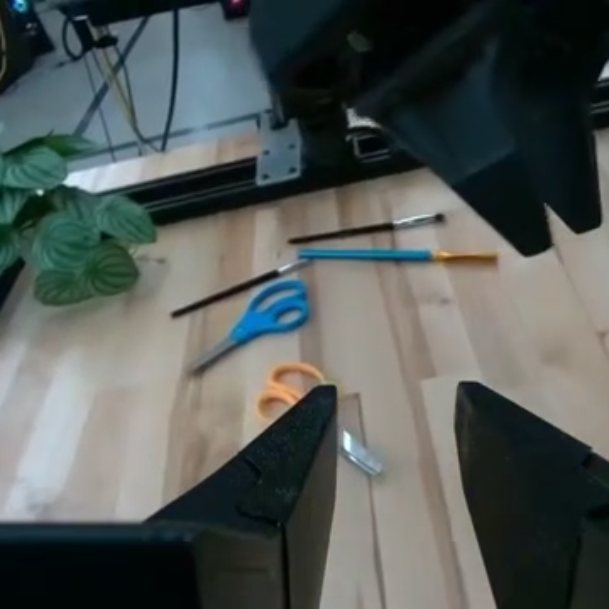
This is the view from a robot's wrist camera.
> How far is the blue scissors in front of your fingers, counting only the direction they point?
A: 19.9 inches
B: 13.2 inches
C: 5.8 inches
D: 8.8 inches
B
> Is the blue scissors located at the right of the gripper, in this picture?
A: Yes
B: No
B
